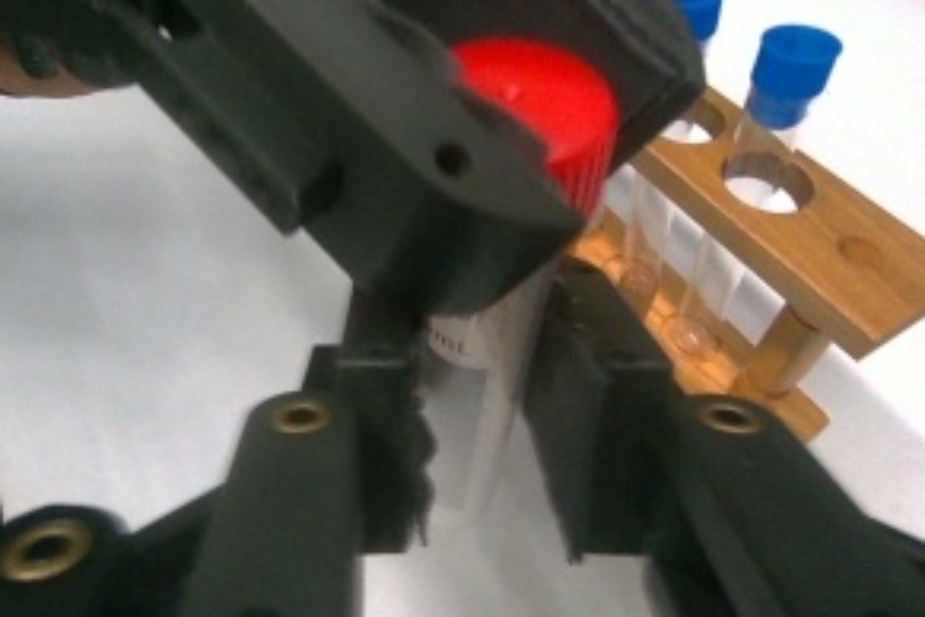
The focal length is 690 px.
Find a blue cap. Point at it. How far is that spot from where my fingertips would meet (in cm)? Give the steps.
Where the fingertips would meet: pixel (460, 313), depth ≈ 11.2 cm
Blue cap: pixel (796, 55), depth ≈ 15.0 cm
Ahead = object depth - fingertip depth = 15.0 - 11.2 = 3.8 cm
Right of the fingertips ≈ 7.6 cm
Down from the fingertips ≈ -5.4 cm
Distance = √(ahead² + right² + down²) = √(3.8² + 7.6² + (-5.4)²) = 10.1 cm
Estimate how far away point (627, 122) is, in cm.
7.2
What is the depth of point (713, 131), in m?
0.196
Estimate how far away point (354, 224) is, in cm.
7.0
